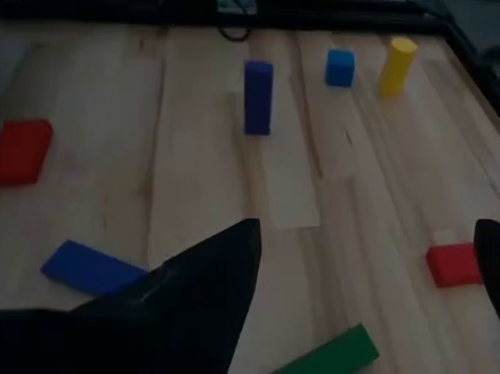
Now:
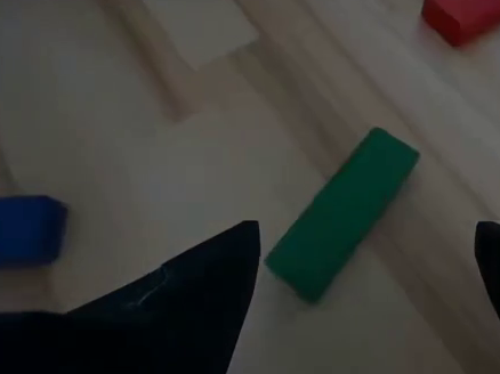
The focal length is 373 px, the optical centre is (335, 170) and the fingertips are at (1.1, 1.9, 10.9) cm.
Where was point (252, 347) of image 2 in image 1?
out of view
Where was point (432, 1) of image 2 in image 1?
[432, 252]
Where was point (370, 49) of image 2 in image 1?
[383, 265]
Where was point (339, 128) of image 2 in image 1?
[341, 312]
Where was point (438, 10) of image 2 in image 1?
[434, 260]
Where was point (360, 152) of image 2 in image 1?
[344, 338]
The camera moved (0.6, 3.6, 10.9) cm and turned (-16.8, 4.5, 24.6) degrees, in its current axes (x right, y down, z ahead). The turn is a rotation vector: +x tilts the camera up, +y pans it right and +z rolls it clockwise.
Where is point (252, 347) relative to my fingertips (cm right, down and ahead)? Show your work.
Same point in image 1: out of view, so can't triangulate
Depth by eye ≈ 13.6 cm
Right of the camera = (x - centre x) × depth / focal length = (252 - 335) × 13.6 / 373 = -3.0 cm
Down from the camera = (y - centre y) × depth / focal length = (347 - 170) × 13.6 / 373 = 6.5 cm
From the fingertips = (right, down, depth) - fingertips = (-3.0, 6.5, 13.6) - (1.1, 1.9, 10.9) = (-4.1, 4.6, 2.7) cm
Between the fingers? no
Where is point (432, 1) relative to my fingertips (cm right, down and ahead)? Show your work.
Same point in image 1: (432, 252)
Lens distortion: small
With the camera's turn undone = (432, 252) rotated by (16.8, -4.5, -24.6) degrees = (403, 104)
Disparity in y = 104 - 1 = 103 px
Pixels from centre = 104 - 170 = -66 px
Depth = (focal length × move down - pixels from centre × move ahead) / disparity = (373 × 3.6 - (-66) × 10.9) / 103 = (1342.8 - (-719.4)) / 103 = 2062.2 / 103 = 20.0 cm
Right of the camera = (x - centre x) × depth / focal length = (432 - 335) × 20.0 / 373 = 5.2 cm
Down from the camera = (y - centre y) × depth / focal length = (1 - 170) × 20.0 / 373 = -9.1 cm
From the fingertips = (right, down, depth) - fingertips = (5.2, -9.1, 20.0) - (1.1, 1.9, 10.9) = (4.1, -11.0, 9.1) cm
Between the fingers? no
